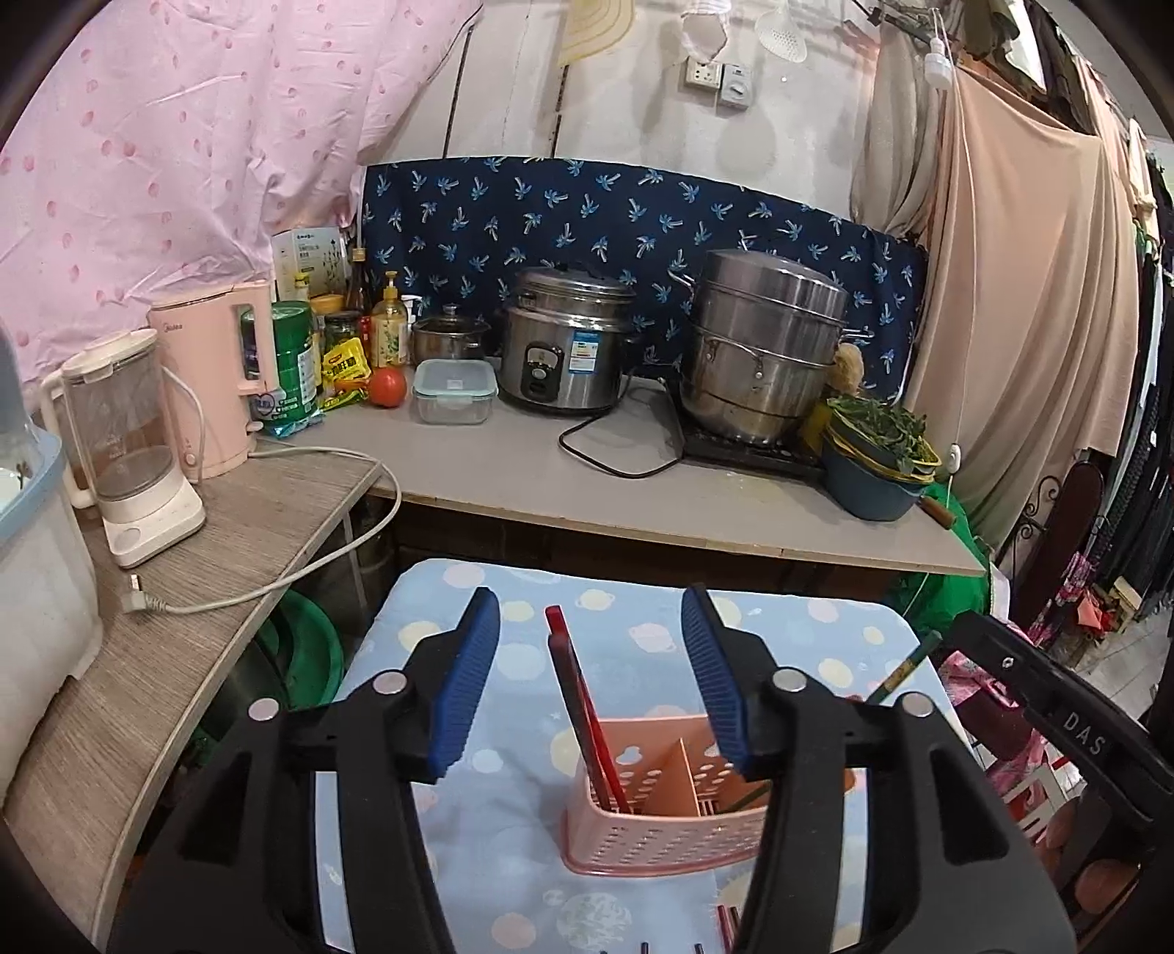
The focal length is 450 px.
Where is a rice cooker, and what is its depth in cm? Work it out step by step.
Pixel: (564, 341)
Edge pixels: (554, 412), (575, 273)
Apparent span = sqrt((575 - 554)^2 + (412 - 273)^2) = 141 px
Real span ≈ 25.5 cm
Depth = focal length * real span / apparent span = 450 * 25.5 / 141 = 81.4 cm
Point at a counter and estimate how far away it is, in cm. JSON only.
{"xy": [587, 477], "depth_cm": 67.1}
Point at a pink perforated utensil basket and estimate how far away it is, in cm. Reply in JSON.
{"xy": [662, 822], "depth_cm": 16.9}
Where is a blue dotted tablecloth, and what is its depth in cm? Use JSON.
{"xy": [645, 630], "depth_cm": 46.9}
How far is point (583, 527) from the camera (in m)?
0.575
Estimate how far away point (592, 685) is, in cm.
39.7
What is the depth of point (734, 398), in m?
0.727
